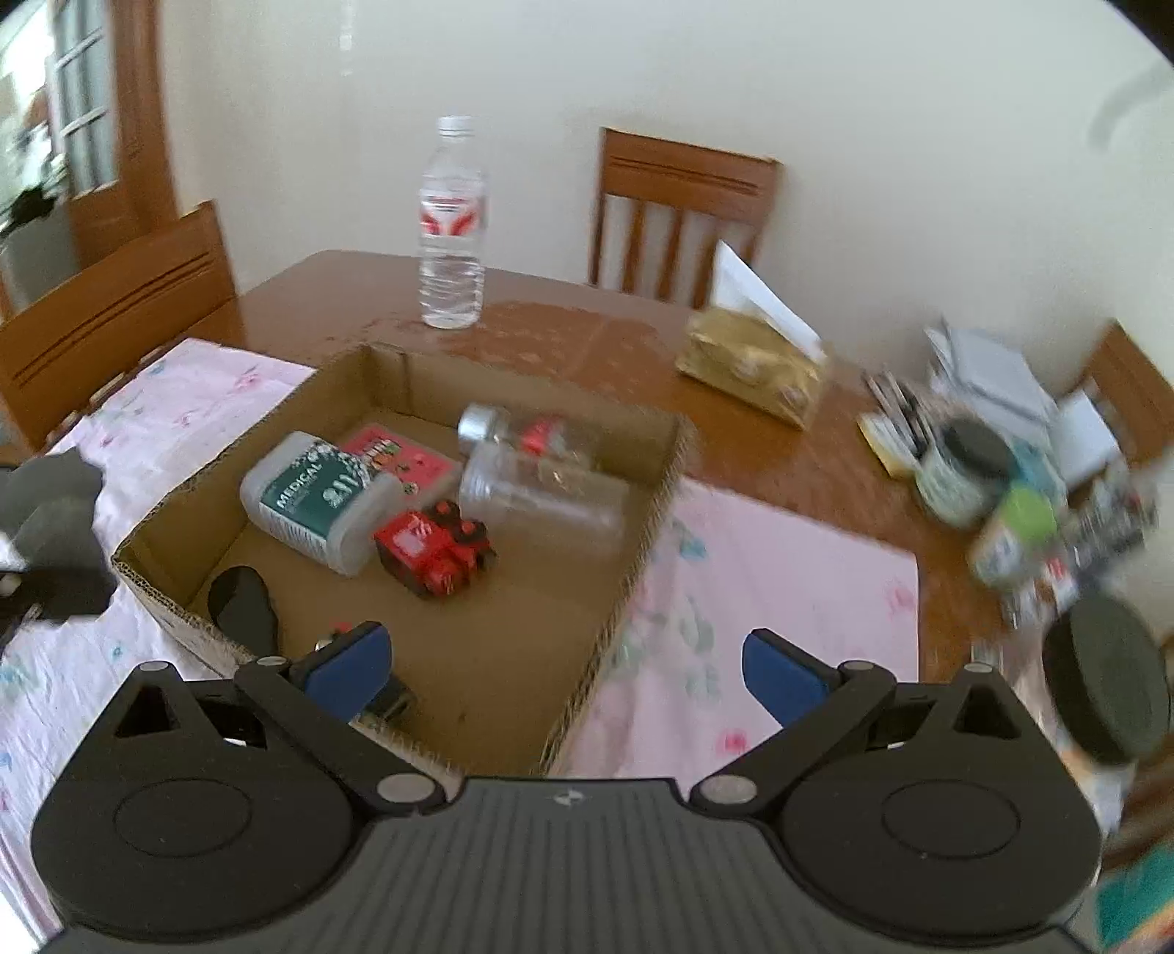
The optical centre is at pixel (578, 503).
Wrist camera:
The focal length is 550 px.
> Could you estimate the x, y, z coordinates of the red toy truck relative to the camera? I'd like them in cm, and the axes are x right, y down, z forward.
(-7.0, 2.5, 27.7)
